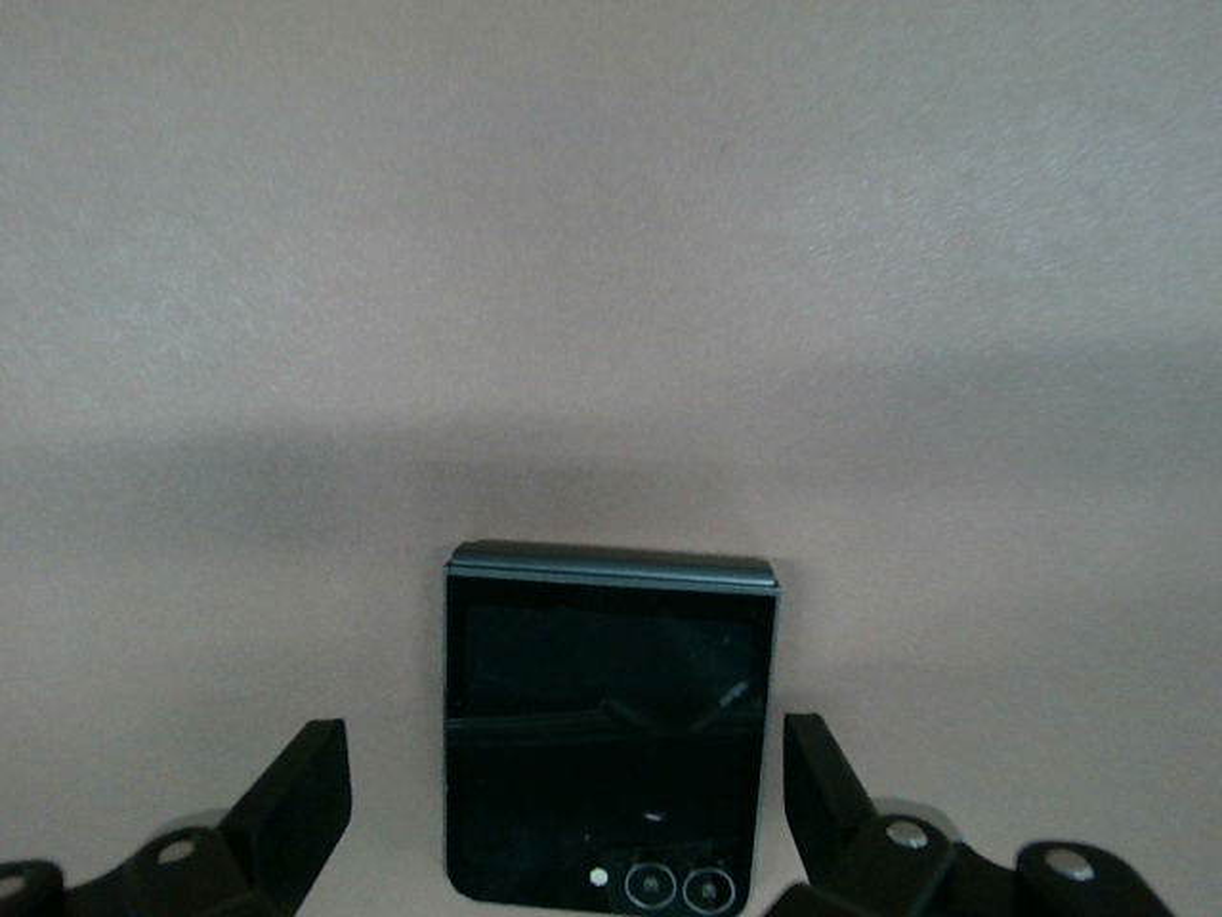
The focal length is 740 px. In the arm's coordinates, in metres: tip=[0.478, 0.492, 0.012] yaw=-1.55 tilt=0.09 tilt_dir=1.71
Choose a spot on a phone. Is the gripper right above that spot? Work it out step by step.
Phone: at (611, 726)
Going straight down, the gripper lands at: (566, 730)
Error right in the picture: about 0.010 m
Error up in the picture: about 0.001 m
Picture right, in the arm's axes = (cos(yaw), sin(yaw)) = (cos(-1.55), sin(-1.55)) = (0.021, -1.000)
Picture up, in the arm's axes = (-sin(yaw), cos(yaw)) = (1.000, 0.021)
Move = error right * picture right + error up * picture up = 0.010 * (0.021, -1.000) + 0.001 * (1.000, 0.021) = (0.001, -0.010) m
New position = tip + move = (0.478, 0.492) + (0.001, -0.010) = (0.479, 0.482) m
Distance to move = sqrt(0.001^2 + (-0.010)^2) = 0.010 m
Lined up (within 0.02 m)? 0.010 < 0.02, so yes
